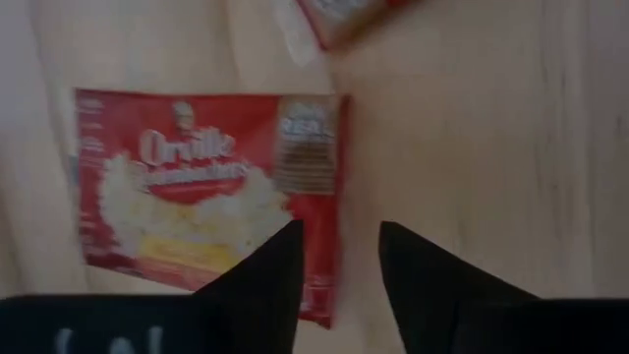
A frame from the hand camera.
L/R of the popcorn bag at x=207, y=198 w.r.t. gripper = left
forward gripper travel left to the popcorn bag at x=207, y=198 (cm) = 5
